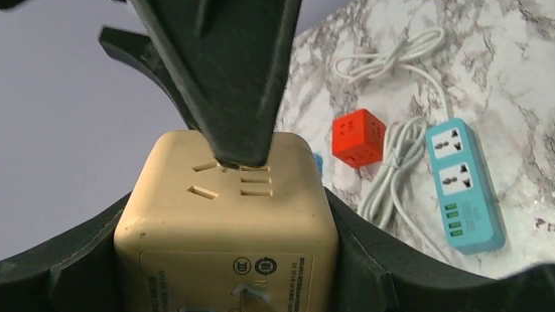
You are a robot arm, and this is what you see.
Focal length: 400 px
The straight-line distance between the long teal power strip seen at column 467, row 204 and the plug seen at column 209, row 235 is 0.423 m.
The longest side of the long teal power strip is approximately 0.162 m.
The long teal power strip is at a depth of 0.432 m.
